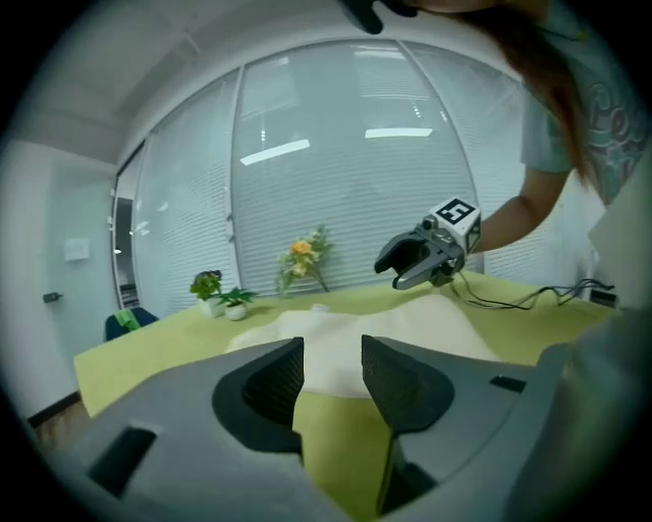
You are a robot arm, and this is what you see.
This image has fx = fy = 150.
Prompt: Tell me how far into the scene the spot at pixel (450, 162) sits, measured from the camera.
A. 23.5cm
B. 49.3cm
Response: B

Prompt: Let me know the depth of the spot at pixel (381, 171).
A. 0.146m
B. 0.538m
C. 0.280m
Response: B

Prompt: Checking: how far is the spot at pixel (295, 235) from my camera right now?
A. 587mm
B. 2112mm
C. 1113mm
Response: A

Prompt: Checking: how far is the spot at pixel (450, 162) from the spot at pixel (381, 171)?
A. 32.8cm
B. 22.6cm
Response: A

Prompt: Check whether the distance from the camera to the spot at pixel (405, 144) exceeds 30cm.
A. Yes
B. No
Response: A

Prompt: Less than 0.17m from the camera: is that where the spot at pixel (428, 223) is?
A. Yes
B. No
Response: B

